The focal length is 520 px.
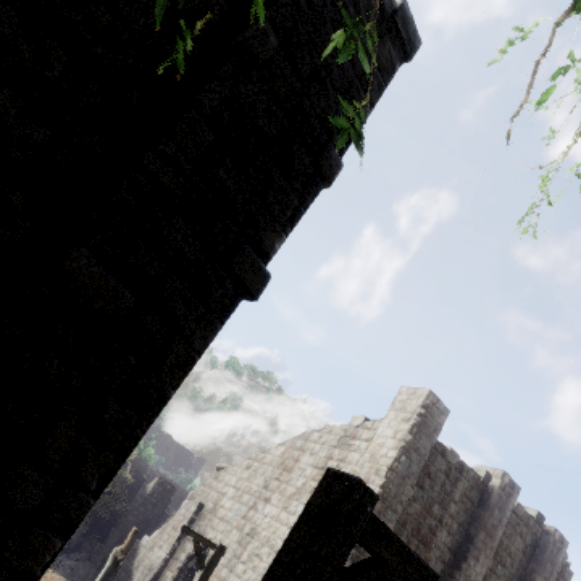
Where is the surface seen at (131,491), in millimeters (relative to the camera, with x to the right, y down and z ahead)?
(-9723, 12400, 29382)

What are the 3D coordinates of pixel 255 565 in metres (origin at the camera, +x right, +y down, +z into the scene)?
(-1.22, 9.80, 16.78)

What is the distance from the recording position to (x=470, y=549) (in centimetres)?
1705

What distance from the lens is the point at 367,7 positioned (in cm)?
529

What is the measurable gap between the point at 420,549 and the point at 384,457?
143 inches

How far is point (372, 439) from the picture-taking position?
17357mm

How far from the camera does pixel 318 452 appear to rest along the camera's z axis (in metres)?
18.9

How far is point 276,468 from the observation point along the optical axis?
20.0 m

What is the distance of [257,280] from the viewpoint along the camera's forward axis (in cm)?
439

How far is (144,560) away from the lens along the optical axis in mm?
21713

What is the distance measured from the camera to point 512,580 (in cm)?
1875

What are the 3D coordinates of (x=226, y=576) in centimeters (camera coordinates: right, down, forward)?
(-234, 1061, 1735)

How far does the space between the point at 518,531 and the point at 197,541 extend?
13051mm

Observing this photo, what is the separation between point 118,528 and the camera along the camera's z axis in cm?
2494
